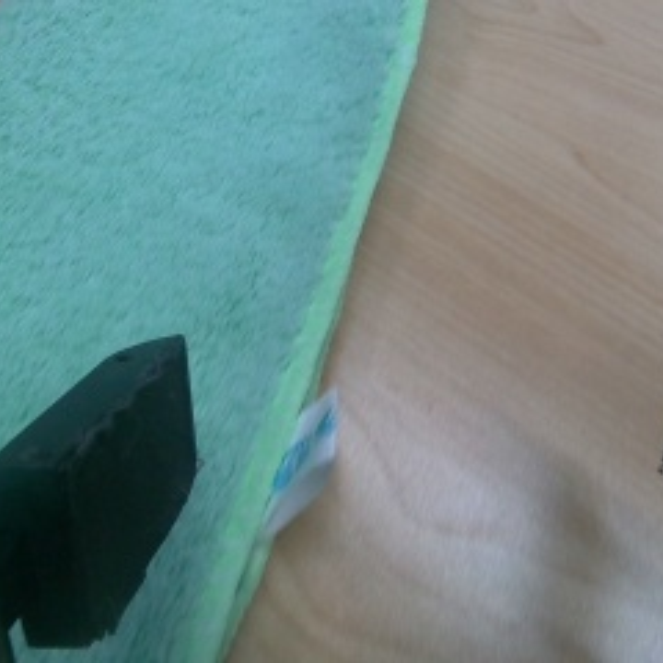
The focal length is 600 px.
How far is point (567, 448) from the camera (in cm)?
12.8
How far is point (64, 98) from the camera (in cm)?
17.4
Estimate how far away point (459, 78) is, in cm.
18.5
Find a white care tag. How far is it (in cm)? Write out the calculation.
Pixel: (302, 462)
Opposite edges: (275, 536), (336, 394)
Size in pixels = sqrt((336 - 275)**2 + (536 - 394)**2) = 155 px
Real size ~ 3.2 cm
Distance = focal length * real size / size in pixels = 600 * 3.2 / 155 = 12.4 cm
